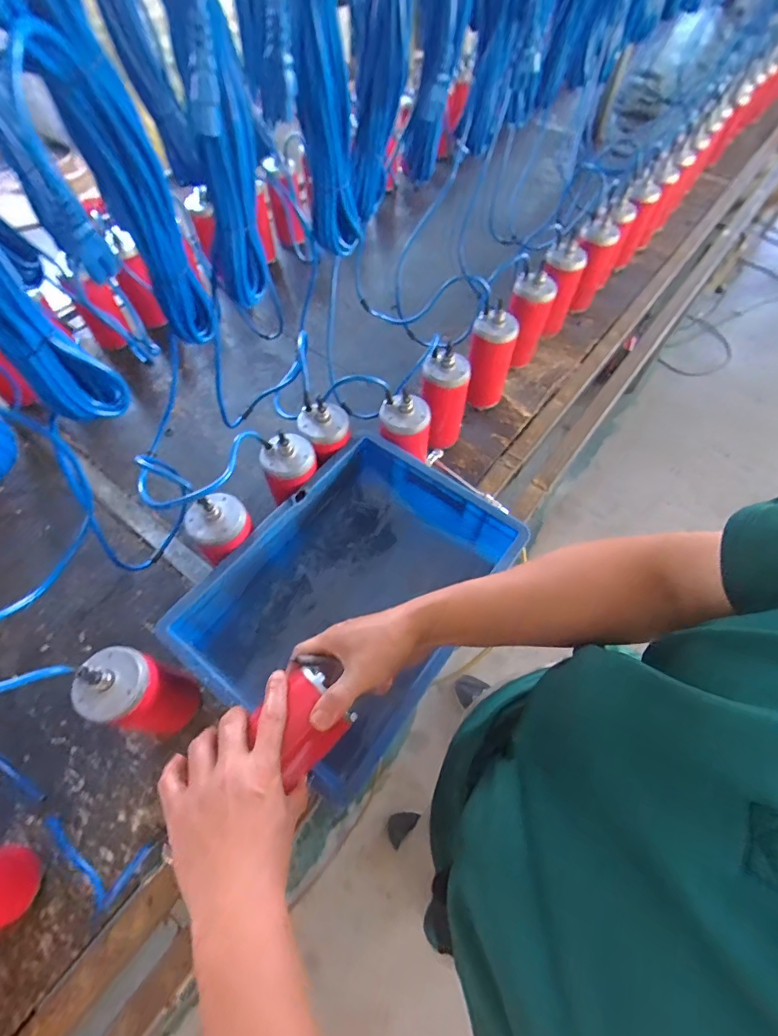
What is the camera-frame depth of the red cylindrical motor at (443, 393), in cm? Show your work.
Edges: (449, 347), (436, 449)
Physical size across the line of sight: about 17.9 cm
Size in pixels = sqrt((449 - 436)^2 + (449 - 347)^2) = 103 px
Focal length: about 460 px
Depth = focal length * physical size / size in pixels = 460 * 17.9 / 103 = 79.9 cm
